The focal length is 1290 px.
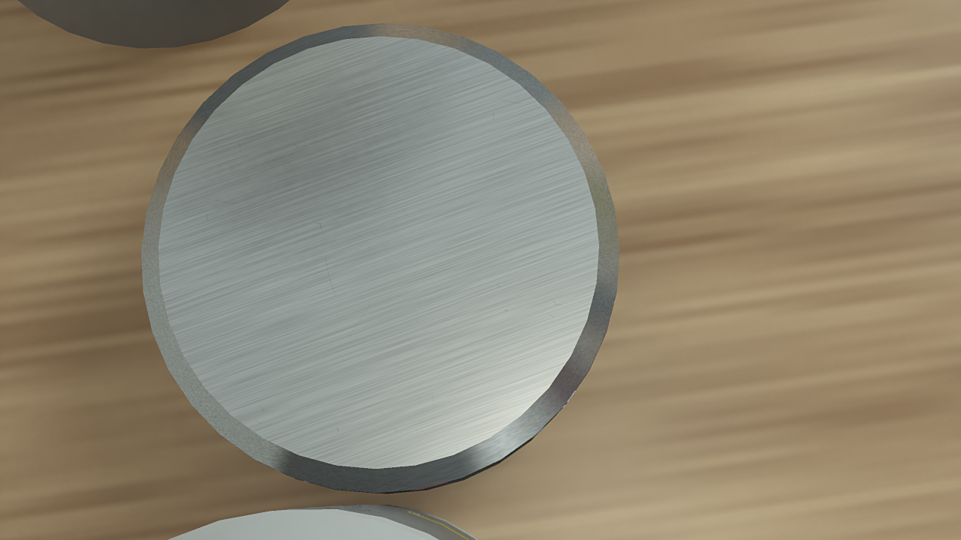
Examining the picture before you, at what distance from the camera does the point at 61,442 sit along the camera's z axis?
0.253 metres

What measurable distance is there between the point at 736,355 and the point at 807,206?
0.112 ft

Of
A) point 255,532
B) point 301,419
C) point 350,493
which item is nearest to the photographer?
point 255,532

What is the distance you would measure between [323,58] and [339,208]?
28 mm

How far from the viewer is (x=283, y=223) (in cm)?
22.5

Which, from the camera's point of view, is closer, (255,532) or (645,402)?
(255,532)

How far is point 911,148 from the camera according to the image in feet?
0.865

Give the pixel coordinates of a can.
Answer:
(381,258)

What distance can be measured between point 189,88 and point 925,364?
0.159 meters

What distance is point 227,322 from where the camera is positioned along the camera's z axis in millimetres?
222

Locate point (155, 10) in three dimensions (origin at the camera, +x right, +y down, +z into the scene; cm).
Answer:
(-6.3, -5.0, 24.8)

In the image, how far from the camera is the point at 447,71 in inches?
9.05

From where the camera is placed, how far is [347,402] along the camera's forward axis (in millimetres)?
220

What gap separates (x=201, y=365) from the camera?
221 mm

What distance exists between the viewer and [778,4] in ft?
0.883

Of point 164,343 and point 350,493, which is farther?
point 350,493

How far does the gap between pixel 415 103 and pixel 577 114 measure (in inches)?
1.89

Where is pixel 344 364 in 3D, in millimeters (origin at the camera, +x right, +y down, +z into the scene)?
(-23, 16, 221)
